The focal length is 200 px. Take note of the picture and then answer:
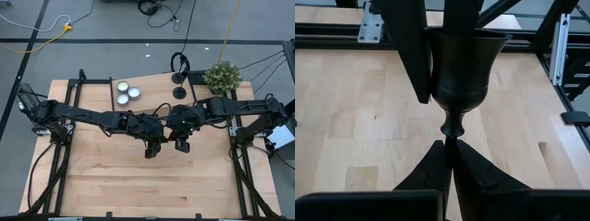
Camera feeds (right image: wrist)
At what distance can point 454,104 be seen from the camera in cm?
8.2

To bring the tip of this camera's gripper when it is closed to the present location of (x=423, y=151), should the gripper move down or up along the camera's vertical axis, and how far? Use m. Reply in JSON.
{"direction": "down", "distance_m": 0.048}

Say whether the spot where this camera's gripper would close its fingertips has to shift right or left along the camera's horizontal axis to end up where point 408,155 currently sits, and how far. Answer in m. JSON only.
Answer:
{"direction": "left", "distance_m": 0.058}

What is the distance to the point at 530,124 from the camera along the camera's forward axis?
396 millimetres

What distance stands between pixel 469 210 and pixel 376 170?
0.862 ft

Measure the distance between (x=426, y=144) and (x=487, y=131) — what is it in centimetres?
11.7

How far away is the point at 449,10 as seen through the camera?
6.4cm

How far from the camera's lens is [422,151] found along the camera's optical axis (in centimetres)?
33.2

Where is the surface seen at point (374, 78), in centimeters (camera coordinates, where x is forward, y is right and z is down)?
(41.1, -14.4, -6.7)

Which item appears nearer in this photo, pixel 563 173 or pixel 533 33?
pixel 563 173

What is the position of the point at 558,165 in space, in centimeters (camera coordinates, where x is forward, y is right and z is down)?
(35.2, 19.8, 9.5)

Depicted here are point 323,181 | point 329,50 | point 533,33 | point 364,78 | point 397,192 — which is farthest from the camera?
point 533,33

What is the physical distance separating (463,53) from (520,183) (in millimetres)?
47

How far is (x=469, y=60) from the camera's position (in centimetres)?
7.2

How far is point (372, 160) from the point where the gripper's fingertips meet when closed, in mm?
239

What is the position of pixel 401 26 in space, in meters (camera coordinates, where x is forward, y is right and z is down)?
(0.066, -0.014, -0.028)

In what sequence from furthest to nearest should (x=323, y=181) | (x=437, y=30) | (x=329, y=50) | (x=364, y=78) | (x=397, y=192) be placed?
(x=329, y=50) > (x=364, y=78) > (x=323, y=181) > (x=437, y=30) > (x=397, y=192)

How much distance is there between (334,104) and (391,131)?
12.4cm

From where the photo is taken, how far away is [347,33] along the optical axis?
1.519 ft

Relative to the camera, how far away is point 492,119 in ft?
1.28

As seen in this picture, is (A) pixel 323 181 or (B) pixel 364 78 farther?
(B) pixel 364 78

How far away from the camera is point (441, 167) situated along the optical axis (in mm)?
73

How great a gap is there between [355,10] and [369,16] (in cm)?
7.6

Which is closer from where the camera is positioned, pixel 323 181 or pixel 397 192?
pixel 397 192

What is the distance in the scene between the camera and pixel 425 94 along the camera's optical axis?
0.268ft

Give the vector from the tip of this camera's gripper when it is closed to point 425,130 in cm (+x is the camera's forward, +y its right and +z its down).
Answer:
(24.6, -3.3, 1.6)

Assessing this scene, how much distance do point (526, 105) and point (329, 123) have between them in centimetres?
38.6
